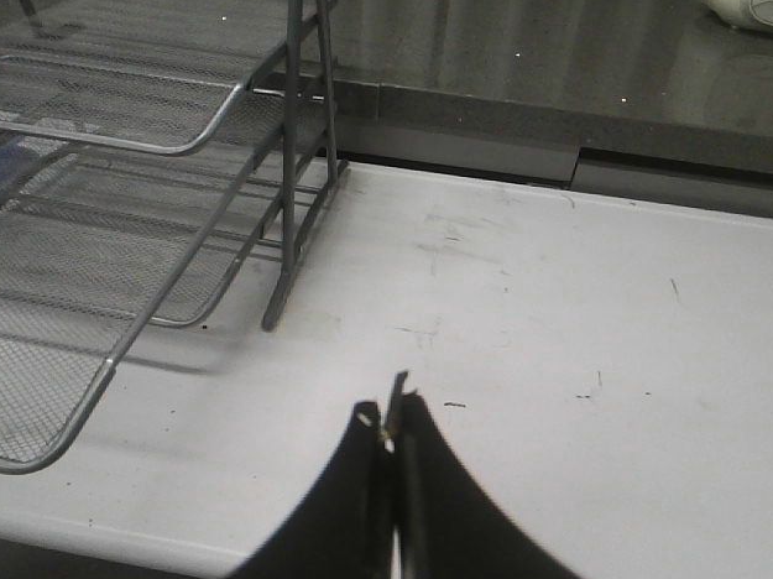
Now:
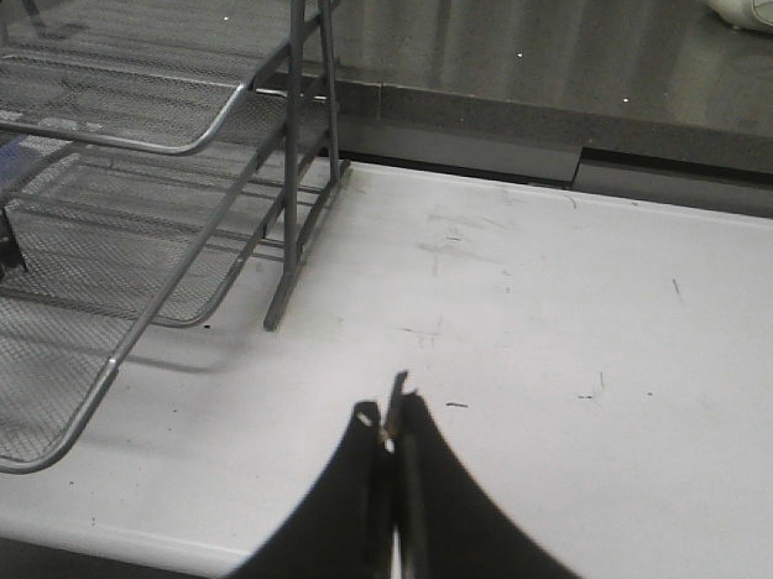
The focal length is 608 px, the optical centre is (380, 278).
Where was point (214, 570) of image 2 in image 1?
[213, 571]
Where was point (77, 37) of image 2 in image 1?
[74, 37]
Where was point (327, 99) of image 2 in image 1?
[324, 99]
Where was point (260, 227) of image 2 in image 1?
[257, 227]
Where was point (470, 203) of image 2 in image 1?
[468, 203]
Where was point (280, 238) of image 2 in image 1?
[277, 238]
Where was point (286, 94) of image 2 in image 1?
[283, 94]
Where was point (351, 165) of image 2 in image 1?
[350, 165]
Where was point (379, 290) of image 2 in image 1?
[377, 290]
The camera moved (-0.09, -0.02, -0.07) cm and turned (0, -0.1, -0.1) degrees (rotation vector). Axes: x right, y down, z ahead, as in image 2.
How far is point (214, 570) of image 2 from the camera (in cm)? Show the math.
In image 1: (213, 571)
Lens distortion: small
Corrected for the turn = (213, 571) rotated by (0, 0.1, 0.1) degrees = (214, 571)
Disparity in y = 571 - 570 = 1 px, too small to triangulate
Depth ≈ 33.2 cm
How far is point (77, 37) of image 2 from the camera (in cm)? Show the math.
In image 1: (74, 37)
Lens distortion: small
Corrected for the turn = (74, 37) rotated by (0, 0.1, 0.1) degrees = (76, 37)
Disparity in x = 76 - 77 = -1 px, too small to triangulate
Depth ≈ 50.4 cm
